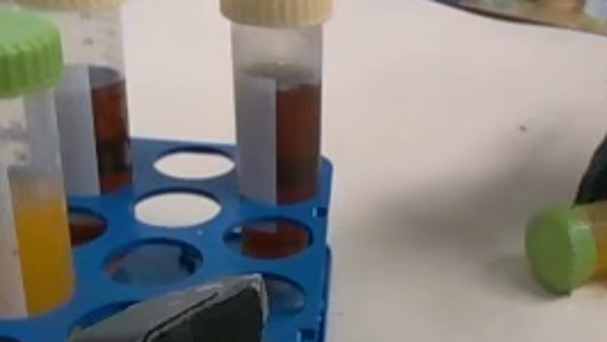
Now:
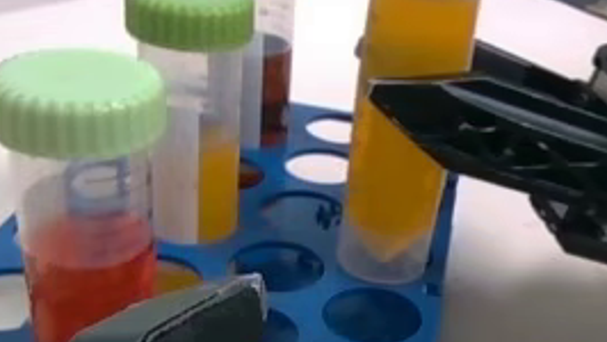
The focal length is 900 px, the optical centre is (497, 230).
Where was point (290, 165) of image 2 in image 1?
[139, 210]
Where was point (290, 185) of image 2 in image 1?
[142, 233]
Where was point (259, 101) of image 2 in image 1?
[91, 142]
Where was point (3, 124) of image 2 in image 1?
out of view
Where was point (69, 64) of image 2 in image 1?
out of view
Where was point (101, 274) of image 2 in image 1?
out of view
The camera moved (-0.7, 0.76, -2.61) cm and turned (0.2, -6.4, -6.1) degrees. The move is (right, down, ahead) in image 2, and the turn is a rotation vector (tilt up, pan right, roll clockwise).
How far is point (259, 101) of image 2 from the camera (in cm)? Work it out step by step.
Match in image 1: (91, 142)
Lens distortion: small
With the camera's turn undone = (91, 142) rotated by (-0.2, 6.4, 6.1) degrees = (217, 113)
Parallax in x = 217 - 259 = -42 px
Pixels from centre = 217 - 497 = -280 px
Depth = (focal length · move right - pixels from centre · move ahead) / parallax = (900 · (-0.7) - (-280) · (-2.61)) / (-42) = (-630 - 730.8) / (-42) = -1360.8 / (-42) = 32.4 cm
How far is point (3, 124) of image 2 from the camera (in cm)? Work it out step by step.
Match in image 1: out of view, so can't triangulate
Estimated depth ≈ 17.4 cm
